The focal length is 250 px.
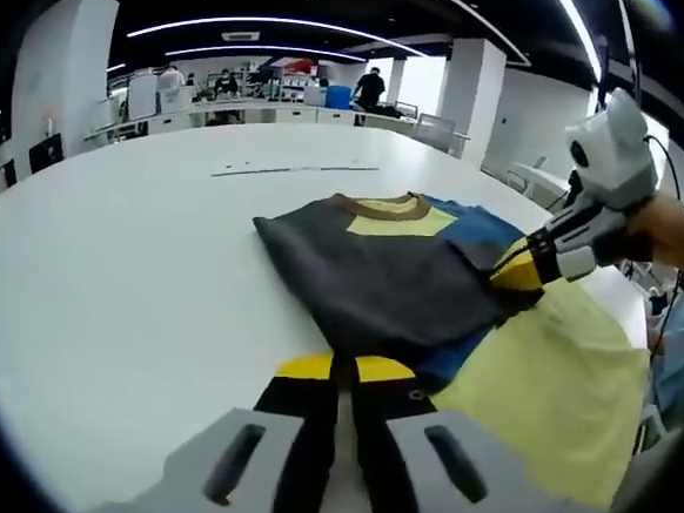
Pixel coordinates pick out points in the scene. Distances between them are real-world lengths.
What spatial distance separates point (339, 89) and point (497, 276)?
2529 millimetres

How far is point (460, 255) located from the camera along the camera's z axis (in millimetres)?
222

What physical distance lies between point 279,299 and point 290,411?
0.336ft

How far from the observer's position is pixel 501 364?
0.433ft

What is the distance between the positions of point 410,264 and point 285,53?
21.544 feet

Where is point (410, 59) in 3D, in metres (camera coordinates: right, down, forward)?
(1.593, -4.525, 4.213)

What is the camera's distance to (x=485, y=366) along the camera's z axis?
0.13 metres

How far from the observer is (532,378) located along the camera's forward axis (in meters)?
0.12

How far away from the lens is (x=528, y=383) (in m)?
0.12

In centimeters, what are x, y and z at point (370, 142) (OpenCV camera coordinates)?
(8.3, -32.8, 66.1)

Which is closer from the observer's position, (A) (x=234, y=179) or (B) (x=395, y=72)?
(A) (x=234, y=179)

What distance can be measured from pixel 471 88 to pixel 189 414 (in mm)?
4478

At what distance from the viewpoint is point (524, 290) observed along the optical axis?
18.1 cm

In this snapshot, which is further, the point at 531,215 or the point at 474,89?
the point at 474,89

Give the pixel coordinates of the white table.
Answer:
(107,267)

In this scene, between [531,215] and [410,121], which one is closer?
[531,215]

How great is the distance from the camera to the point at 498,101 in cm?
328.9

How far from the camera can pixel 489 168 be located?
12.925 ft
